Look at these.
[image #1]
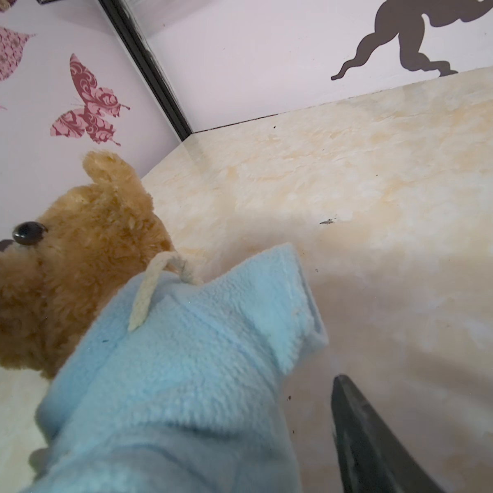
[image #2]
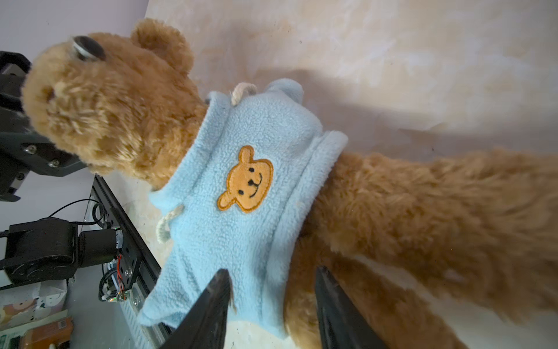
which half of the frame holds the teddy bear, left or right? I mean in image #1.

left

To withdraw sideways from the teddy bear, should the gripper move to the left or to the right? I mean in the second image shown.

left

